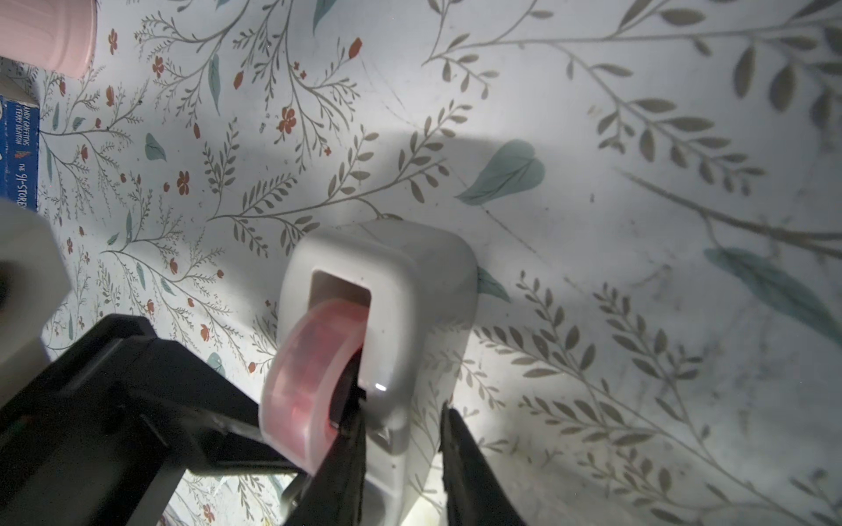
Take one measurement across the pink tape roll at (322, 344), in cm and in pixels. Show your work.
Actual size: about 2.0 cm
Opposite edges: (269, 370), (334, 389)
Apparent size = sqrt((334 - 269)^2 + (389 - 370)^2) = 68 px
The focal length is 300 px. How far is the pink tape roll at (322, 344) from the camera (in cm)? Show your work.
Distance = focal length * actual size / apparent size = 300 * 2.0 / 68 = 8.8 cm
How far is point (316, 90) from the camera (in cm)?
14.8
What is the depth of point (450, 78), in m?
0.117
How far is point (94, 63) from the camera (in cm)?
25.8
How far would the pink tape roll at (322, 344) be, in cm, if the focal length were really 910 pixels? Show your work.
Distance = focal length * actual size / apparent size = 910 * 2.0 / 68 = 26.8 cm
